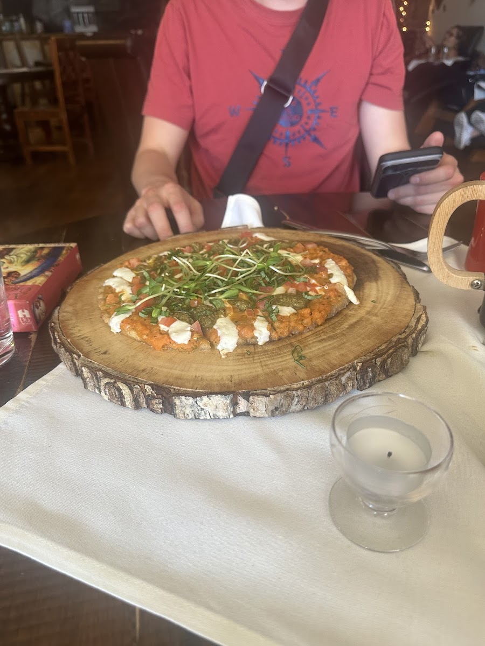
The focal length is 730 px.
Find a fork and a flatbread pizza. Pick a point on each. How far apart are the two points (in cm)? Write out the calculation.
Fork: pixel (368, 241), depth ≈ 81.9 cm
Flatbread pizza: pixel (226, 293), depth ≈ 69.8 cm
Offset in the image plane ≈ 17.0 cm
Depth offset = 81.9 − 69.8 = 12.1 cm
Total distance = √(offset in the image plane² + depth offset²) = √(17.0² + 12.1²) = 20.9 cm
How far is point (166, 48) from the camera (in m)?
1.100
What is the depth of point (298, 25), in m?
1.018
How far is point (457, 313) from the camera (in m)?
0.731
